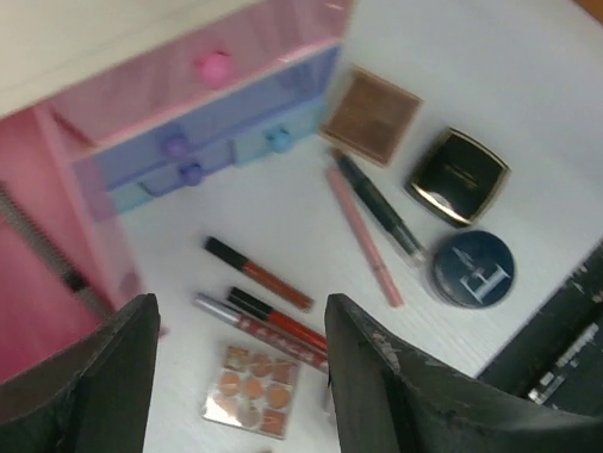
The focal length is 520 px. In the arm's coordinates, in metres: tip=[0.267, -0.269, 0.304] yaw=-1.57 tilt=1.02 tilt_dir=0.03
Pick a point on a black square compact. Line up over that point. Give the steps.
Black square compact: pixel (458, 175)
Going straight down, the gripper lands at: (261, 307)
Error right in the picture ≈ 0.163 m
Error up in the picture ≈ 0.106 m
Picture right, in the arm's axes = (cos(yaw), sin(yaw)) = (cos(-1.57), sin(-1.57)) = (0.001, -1.000)
Picture up, in the arm's axes = (-sin(yaw), cos(yaw)) = (1.000, 0.001)
Move = error right × picture right + error up × picture up = 0.163 × (0.001, -1.000) + 0.106 × (1.000, 0.001) = (0.106, -0.163) m
New position = tip + move = (0.267, -0.269) + (0.106, -0.163) = (0.373, -0.432) m
Length of the move = √(0.106² + (-0.163)²) = 0.194 m
Already lined up (within 0.02 m)? 0.194 ≥ 0.02, so no
